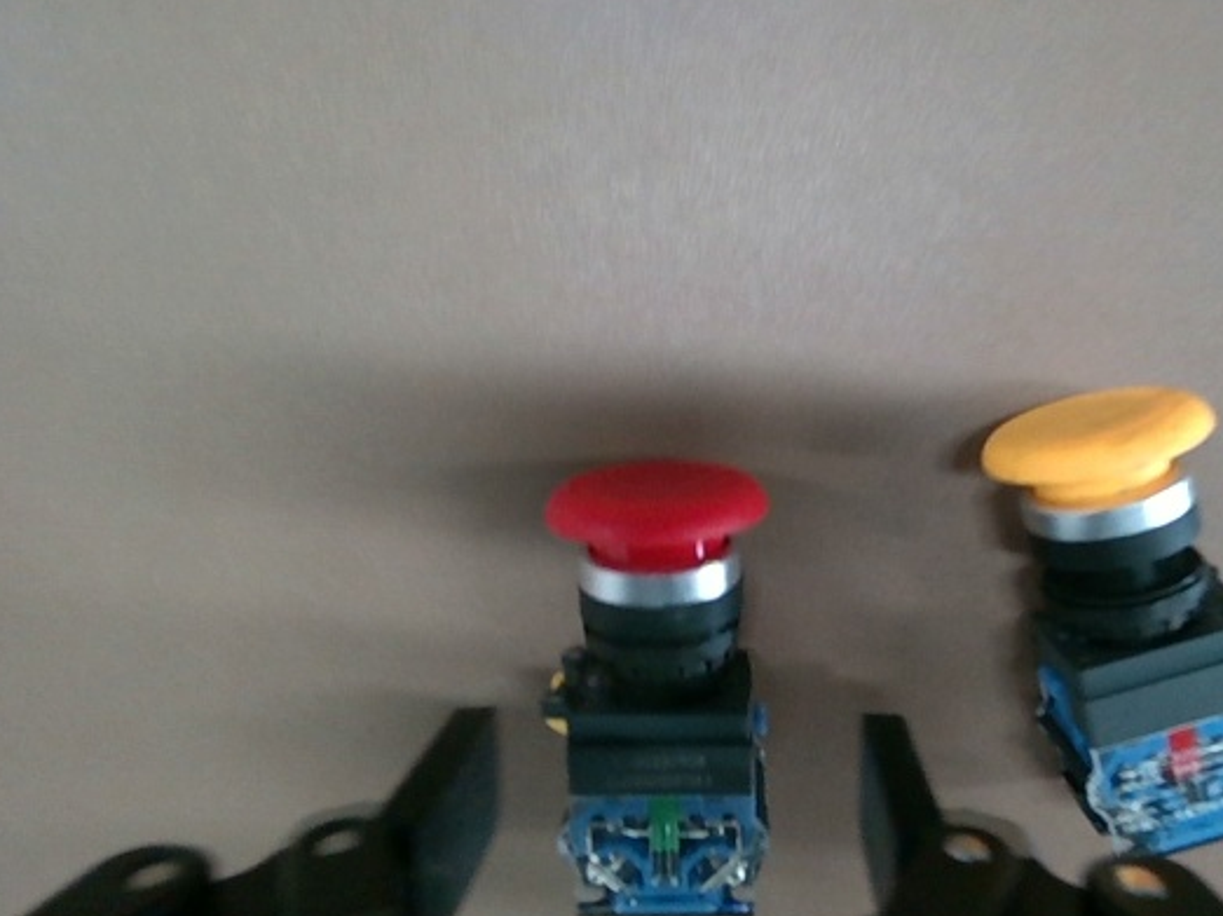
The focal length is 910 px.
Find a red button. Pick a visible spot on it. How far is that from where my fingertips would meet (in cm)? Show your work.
Where the fingertips would meet: pixel (684, 757), depth: about 16.4 cm
Red button: pixel (657, 516), depth: about 15.4 cm
Ahead = object depth - fingertip depth = 15.4 - 16.4 = -1.0 cm
Right of the fingertips: about -0.4 cm
Down from the fingertips: about -4.5 cm
Total distance = sqrt(ahead^2 + right^2 + down^2) = sqrt((-1.0)^2 + (-0.4)^2 + (-4.5)^2) = 4.6 cm
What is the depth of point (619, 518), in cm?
15.3
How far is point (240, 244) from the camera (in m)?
0.172
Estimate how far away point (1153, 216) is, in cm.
17.4
